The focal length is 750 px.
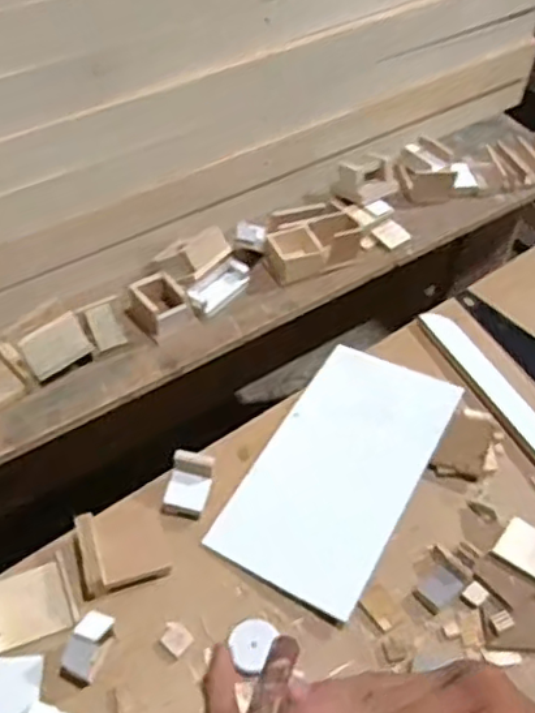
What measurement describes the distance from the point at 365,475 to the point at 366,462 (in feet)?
0.056

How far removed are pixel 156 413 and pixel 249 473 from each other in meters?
0.185

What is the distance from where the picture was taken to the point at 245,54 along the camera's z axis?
1028 millimetres

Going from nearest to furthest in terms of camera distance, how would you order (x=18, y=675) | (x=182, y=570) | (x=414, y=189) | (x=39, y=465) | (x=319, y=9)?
(x=18, y=675), (x=182, y=570), (x=39, y=465), (x=319, y=9), (x=414, y=189)

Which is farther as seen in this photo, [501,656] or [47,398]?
[47,398]

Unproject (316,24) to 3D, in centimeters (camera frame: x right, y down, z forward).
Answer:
(7.1, -47.6, 106.3)

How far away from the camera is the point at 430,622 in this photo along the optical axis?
80.6cm

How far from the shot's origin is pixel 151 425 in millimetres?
1026

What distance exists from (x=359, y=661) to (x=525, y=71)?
3.633 feet

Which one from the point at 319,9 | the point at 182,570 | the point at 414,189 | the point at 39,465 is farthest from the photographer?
the point at 414,189

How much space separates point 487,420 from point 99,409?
0.503 metres

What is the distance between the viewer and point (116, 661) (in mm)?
774

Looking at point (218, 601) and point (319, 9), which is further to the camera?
point (319, 9)

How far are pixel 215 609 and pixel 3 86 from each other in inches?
27.96

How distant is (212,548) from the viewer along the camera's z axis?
2.826ft

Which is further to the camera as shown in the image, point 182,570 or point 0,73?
point 0,73

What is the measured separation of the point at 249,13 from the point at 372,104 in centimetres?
28.2

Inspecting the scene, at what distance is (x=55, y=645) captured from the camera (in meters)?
0.795

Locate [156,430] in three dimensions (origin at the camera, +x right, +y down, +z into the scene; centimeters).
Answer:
(-15.2, 10.2, 103.3)

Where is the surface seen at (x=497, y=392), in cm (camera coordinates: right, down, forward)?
(30.8, 4.9, 98.6)

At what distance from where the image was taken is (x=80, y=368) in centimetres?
100.1

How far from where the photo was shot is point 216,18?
100.5 cm

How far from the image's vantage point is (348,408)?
95.8cm
